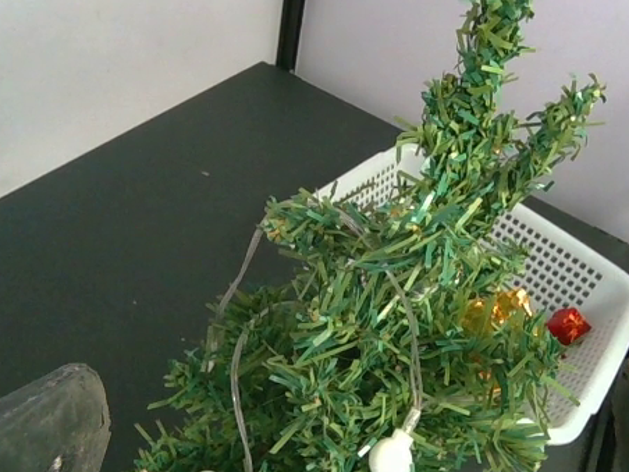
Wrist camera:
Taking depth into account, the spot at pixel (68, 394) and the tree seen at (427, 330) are 14 cm apart.
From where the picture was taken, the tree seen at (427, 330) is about 21 cm away.
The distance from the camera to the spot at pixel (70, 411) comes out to 9 cm.
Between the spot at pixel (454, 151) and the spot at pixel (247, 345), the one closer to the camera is the spot at pixel (454, 151).
